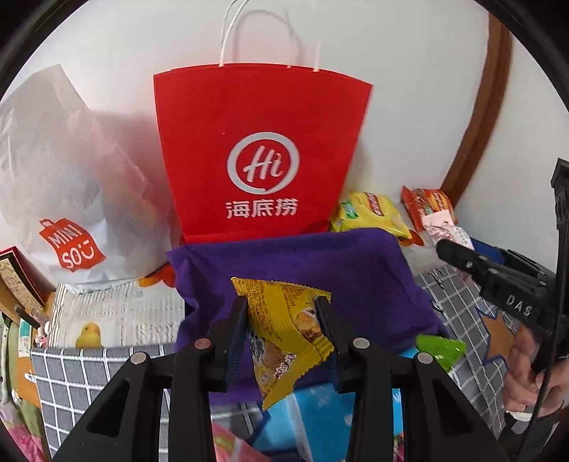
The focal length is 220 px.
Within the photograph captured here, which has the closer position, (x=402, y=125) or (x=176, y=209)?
(x=176, y=209)

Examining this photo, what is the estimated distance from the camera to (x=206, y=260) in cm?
30.0

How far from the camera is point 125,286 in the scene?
27.7 centimetres

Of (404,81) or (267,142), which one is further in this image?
(404,81)

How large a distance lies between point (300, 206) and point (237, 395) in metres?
0.248

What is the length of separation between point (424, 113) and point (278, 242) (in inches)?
16.56

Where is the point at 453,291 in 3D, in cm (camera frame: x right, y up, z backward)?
(34.1, -8.8, -32.5)

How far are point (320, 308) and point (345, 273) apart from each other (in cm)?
24.7

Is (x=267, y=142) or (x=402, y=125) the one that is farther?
(x=402, y=125)

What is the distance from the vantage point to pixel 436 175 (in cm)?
48.2

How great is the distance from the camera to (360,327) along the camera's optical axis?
271 mm

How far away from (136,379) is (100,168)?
8.70 inches

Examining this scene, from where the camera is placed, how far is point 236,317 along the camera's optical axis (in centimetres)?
9.4

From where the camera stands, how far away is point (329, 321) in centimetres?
8.9

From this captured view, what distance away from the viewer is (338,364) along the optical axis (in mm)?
68

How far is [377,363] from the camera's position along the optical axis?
0.062 meters

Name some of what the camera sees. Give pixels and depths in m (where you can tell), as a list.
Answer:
- red paper bag [260, 149]: 0.226 m
- white Miniso plastic bag [60, 185]
- purple cloth bag [302, 263]: 0.337 m
- yellow snack packet [285, 331]: 0.088 m

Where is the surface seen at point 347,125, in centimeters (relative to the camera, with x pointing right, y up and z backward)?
(7.8, 14.1, -21.8)
